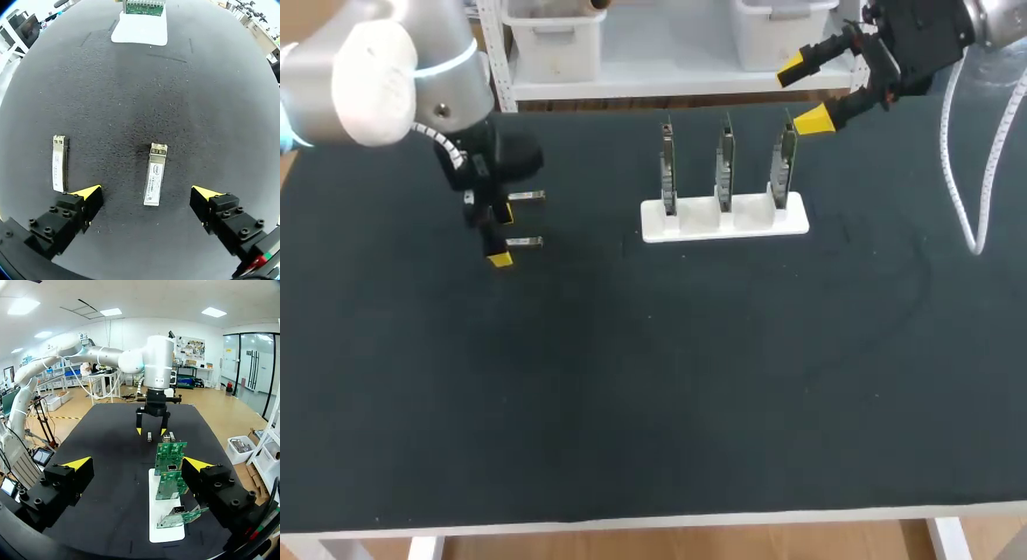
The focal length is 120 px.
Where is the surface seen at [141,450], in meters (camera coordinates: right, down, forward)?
(0.007, 0.110, 0.442)

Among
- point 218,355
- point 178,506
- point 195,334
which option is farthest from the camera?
point 218,355

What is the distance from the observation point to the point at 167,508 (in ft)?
0.80

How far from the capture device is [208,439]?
469 millimetres

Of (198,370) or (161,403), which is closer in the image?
(161,403)

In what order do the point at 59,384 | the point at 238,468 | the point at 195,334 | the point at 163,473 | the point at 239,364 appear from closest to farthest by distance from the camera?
1. the point at 163,473
2. the point at 238,468
3. the point at 239,364
4. the point at 195,334
5. the point at 59,384

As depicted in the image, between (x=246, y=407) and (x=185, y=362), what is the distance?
2572mm

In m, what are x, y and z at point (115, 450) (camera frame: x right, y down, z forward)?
(-0.089, 0.113, 0.437)

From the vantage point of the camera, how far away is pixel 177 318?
118.92 inches

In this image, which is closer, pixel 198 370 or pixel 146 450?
pixel 146 450

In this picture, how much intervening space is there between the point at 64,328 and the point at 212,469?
534.0cm

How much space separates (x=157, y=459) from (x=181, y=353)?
4.41m

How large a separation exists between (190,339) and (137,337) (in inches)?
74.62

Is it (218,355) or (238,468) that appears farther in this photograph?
(218,355)

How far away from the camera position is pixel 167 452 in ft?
0.87

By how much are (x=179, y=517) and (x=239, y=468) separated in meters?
1.57

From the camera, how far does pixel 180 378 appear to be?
11.833 feet

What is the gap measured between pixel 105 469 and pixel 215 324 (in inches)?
200.51

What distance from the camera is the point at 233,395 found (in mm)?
3258

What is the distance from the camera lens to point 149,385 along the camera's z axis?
1.339ft

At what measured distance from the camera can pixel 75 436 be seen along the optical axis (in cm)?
50.0

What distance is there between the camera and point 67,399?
9.874ft

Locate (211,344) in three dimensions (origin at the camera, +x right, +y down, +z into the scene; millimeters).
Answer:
(2635, -2760, 3330)
